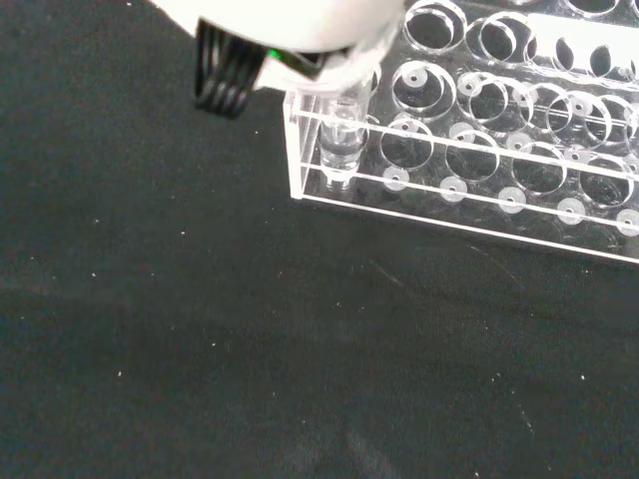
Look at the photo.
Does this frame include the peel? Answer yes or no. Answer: No
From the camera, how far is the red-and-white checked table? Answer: Red-and-white checked table not found
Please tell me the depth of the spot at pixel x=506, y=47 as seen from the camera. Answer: 0.215 meters
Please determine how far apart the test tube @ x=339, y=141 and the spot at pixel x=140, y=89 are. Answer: 0.104 meters
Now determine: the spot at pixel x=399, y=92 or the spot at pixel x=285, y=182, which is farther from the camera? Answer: The spot at pixel x=285, y=182
